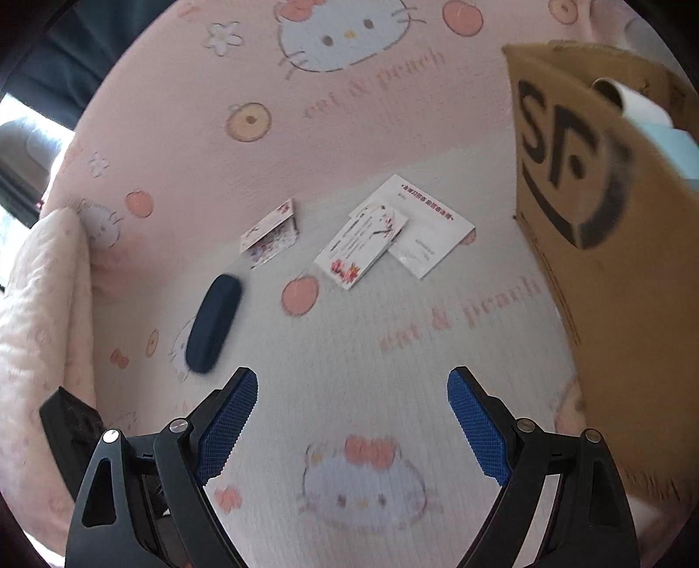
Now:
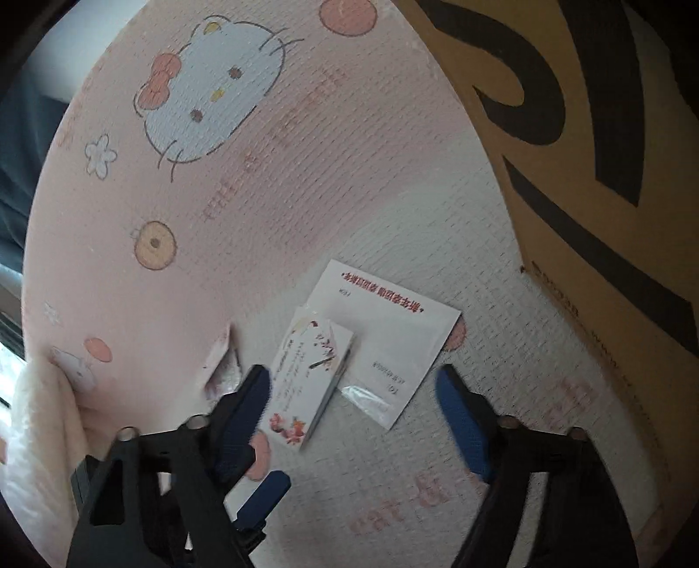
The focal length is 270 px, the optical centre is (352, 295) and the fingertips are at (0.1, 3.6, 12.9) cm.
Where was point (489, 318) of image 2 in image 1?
[490, 235]
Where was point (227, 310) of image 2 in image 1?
[296, 188]
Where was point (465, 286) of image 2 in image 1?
[480, 215]
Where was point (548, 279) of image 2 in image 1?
[527, 222]
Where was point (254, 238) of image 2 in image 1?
[339, 142]
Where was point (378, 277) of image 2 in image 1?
[427, 193]
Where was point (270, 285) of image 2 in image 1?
[340, 178]
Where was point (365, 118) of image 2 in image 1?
[446, 94]
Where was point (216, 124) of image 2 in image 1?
[340, 53]
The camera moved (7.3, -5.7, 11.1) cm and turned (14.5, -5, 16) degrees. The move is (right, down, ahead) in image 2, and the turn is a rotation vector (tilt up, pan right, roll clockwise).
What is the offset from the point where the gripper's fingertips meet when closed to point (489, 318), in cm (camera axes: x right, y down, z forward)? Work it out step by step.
In image 1: (490, 235)
Lens distortion: too large to triangulate
Estimated depth ≈ 14.9 cm
Right of the camera ≈ 8.4 cm
Down from the camera ≈ 1.4 cm
Offset = (right, down, depth) - fingertips = (8.4, 1.4, 14.9) - (0.1, 3.6, 12.9) = (8.3, -2.2, 2.0) cm
Would the fingertips close on that exact spot? no
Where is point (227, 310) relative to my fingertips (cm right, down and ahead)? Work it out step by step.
In image 1: (296, 188)
Lens distortion: small
Corrected for the turn = (296, 188) rotated by (-14.5, 5, -16) degrees = (306, 276)
Parallax in x = 306 - 227 = 79 px
Pixels from centre = 306 - 352 = -46 px
Depth = (focal length × move right - pixels from centre × move ahead) / parallax = (270 × 7.3 - (-46) × 11.1) / 79 = (1971 - (-510.6)) / 79 = 2481.6 / 79 = 31.4 cm
Right of the camera ≈ -15.7 cm
Down from the camera ≈ 1.9 cm
Offset = (right, down, depth) - fingertips = (-15.7, 1.9, 31.4) - (0.1, 3.6, 12.9) = (-15.8, -1.7, 18.5) cm
Would the fingertips close on that exact spot? no
